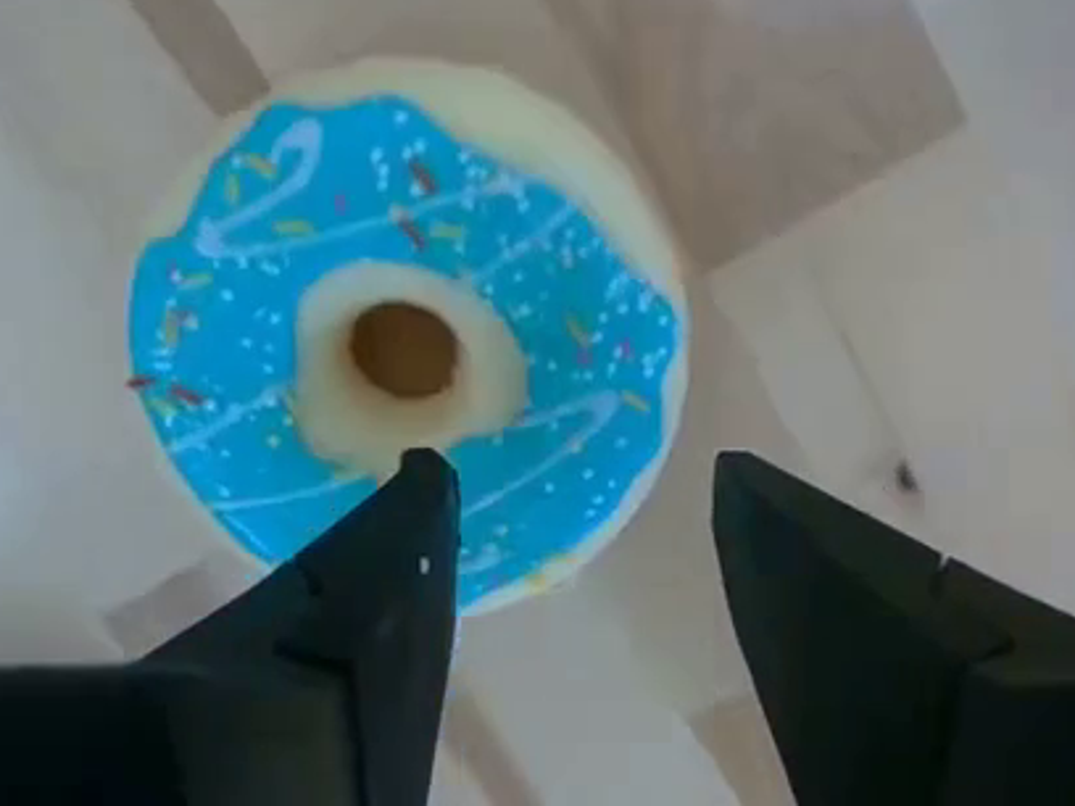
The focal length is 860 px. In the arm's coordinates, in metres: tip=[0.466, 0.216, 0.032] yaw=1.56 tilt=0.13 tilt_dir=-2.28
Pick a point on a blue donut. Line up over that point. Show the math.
Blue donut: at (404, 351)
Going straight down, the gripper lands at: (588, 455)
Error right in the picture ≈ -0.026 m
Error up in the picture ≈ 0.013 m
Picture right, in the arm's axes = (cos(yaw), sin(yaw)) = (cos(1.56), sin(1.56)) = (0.011, 1.000)
Picture up, in the arm's axes = (-sin(yaw), cos(yaw)) = (-1.000, 0.011)
Move = error right × picture right + error up × picture up = -0.026 × (0.011, 1.000) + 0.013 × (-1.000, 0.011) = (-0.013, -0.026) m
Target = tip + move = (0.466, 0.216) + (-0.013, -0.026) = (0.453, 0.190) m
Length of the move = √((-0.013)² + (-0.026)²) = 0.029 m
Lined up already (within 0.02 m)? 0.029 ≥ 0.02, so no
